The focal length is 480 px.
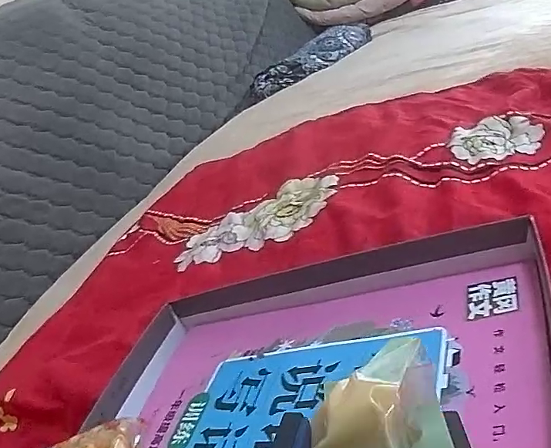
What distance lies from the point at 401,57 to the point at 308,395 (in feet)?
2.901

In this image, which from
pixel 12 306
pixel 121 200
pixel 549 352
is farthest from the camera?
pixel 121 200

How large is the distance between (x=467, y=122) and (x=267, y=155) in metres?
0.300

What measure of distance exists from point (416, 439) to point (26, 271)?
2.692 ft

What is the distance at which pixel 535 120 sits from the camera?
402 millimetres

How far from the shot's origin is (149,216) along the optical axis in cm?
71.7

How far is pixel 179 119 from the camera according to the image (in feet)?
3.771

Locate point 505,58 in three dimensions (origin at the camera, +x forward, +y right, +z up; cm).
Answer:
(65.6, 34.6, 27.6)

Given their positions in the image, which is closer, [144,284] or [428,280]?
[428,280]

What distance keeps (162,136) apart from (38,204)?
37.0 cm

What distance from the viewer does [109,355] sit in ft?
1.353

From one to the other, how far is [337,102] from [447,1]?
118.8cm

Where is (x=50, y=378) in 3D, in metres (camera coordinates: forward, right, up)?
(0.412, -0.228, -0.138)

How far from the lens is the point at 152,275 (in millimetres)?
543

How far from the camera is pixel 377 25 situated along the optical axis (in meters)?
1.581

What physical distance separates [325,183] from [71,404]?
334 mm

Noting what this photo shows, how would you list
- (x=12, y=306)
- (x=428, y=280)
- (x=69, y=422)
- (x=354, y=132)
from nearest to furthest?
(x=428, y=280) → (x=69, y=422) → (x=354, y=132) → (x=12, y=306)

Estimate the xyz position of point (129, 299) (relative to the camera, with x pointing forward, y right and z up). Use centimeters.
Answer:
(52.5, -17.0, -8.1)

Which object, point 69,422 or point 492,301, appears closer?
point 492,301

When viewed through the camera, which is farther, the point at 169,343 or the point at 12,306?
the point at 12,306

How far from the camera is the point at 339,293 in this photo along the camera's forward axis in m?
0.326

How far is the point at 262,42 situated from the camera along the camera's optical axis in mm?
1503

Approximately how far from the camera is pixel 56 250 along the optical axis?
81.6 centimetres
